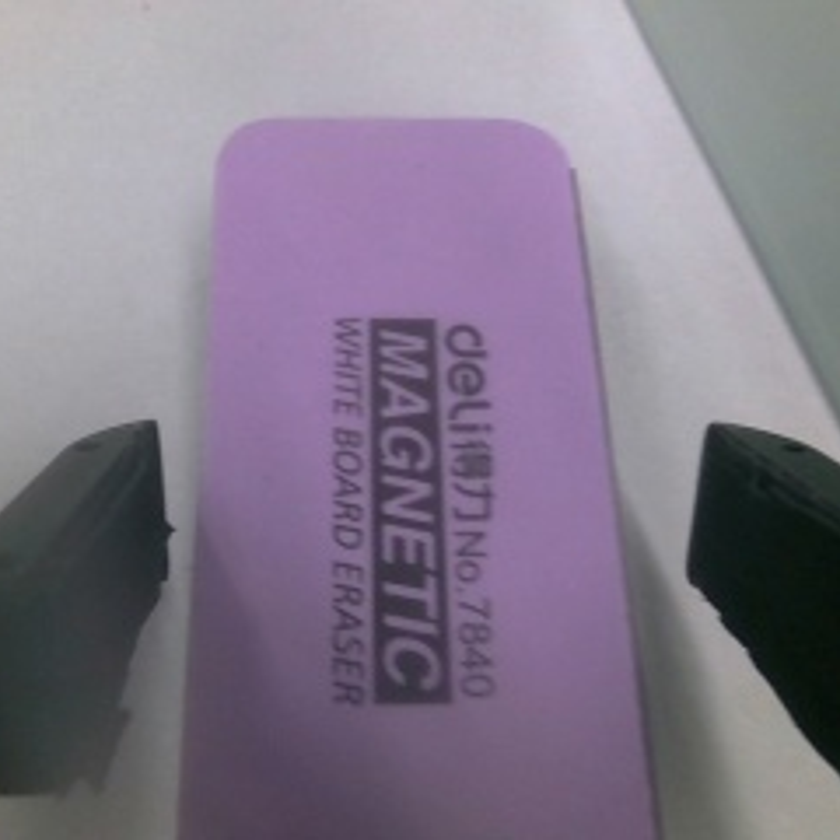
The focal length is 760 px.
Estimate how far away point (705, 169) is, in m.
0.142
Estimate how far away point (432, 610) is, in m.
0.076
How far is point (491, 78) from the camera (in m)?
0.148
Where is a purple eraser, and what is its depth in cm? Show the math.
Location: (414, 684)
Opposite edges: (204, 479), (610, 479)
Span in pixels = 610 - 204 = 406 px
Real span: about 4.3 cm
Distance from the camera = focal length * real span / span in pixels = 760 * 4.3 / 406 = 8.0 cm
